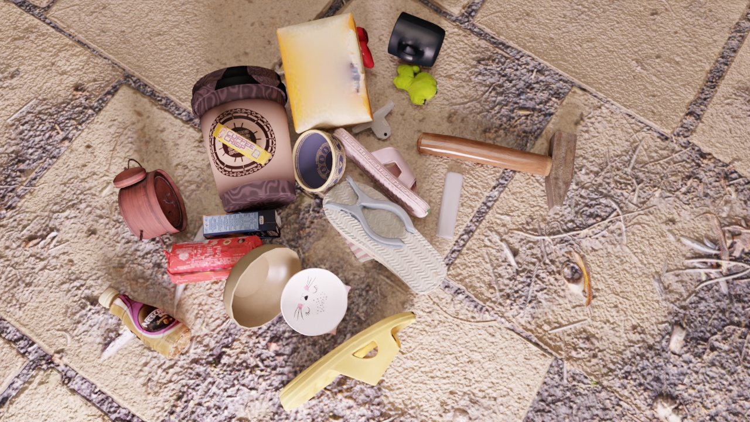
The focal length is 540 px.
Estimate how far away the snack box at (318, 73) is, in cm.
99.7
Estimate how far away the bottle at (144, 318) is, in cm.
92.1
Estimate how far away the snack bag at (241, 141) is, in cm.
88.1
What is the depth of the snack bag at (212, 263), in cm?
94.2
